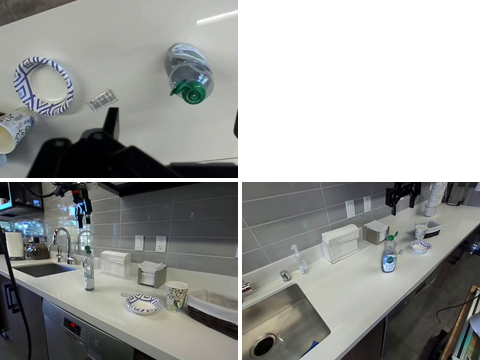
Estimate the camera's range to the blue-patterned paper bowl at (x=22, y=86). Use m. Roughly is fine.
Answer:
The depth is 0.58 metres.
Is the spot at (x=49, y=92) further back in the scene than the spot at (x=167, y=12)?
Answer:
Yes
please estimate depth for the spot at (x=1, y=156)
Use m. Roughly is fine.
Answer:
The camera is 0.65 metres from the spot at (x=1, y=156).
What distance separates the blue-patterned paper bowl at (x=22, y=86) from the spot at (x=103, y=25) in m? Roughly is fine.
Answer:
0.27 metres or so.
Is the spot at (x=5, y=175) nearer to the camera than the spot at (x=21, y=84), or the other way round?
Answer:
Looks like the spot at (x=21, y=84).
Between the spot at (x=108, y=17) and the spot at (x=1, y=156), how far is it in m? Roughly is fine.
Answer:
approx 0.50 metres
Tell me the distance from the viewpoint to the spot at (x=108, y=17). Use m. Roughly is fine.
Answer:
The depth is 0.49 metres.
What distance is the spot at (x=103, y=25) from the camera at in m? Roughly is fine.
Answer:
About 0.49 metres.
